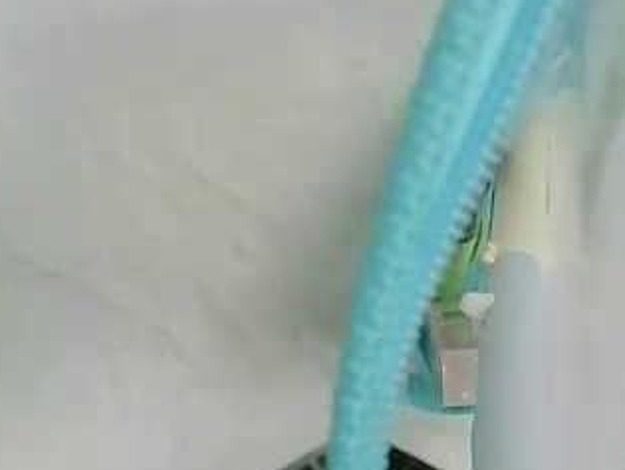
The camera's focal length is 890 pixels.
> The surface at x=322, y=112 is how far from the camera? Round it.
31cm
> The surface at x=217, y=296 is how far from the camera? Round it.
31cm
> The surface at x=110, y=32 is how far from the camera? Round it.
33cm
